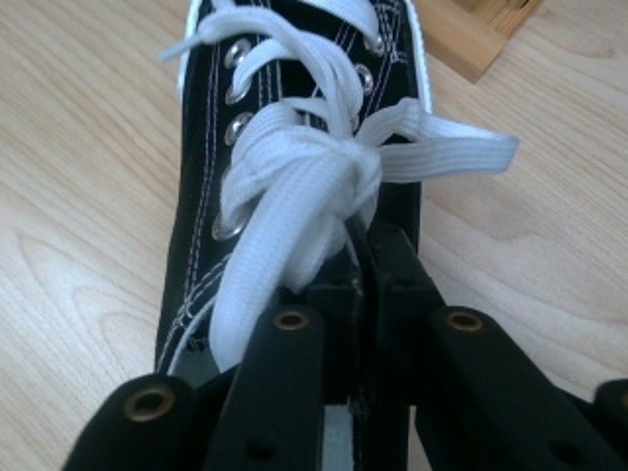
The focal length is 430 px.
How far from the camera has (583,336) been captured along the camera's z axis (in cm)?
16.1

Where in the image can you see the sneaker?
[287,126]

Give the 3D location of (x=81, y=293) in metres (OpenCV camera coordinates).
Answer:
(-0.086, 0.021, 0.156)

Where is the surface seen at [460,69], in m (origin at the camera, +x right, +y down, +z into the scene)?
(0.063, -0.072, 0.185)

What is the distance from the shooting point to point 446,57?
0.18 m

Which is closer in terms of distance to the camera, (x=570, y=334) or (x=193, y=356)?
(x=193, y=356)

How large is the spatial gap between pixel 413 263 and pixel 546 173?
0.403 ft

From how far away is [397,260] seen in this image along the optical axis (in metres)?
0.09

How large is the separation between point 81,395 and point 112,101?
0.381 feet

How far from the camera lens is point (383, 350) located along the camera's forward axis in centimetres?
7.9

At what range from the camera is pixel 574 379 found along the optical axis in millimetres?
157

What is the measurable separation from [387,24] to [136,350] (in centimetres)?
14.5

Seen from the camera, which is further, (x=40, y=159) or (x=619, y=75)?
(x=619, y=75)

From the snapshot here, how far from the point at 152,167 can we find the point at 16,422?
0.10m

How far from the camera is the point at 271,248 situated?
0.282 ft

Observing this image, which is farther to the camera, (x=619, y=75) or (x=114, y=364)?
(x=619, y=75)

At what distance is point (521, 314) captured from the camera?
6.37 inches

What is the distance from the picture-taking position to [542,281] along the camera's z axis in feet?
0.54
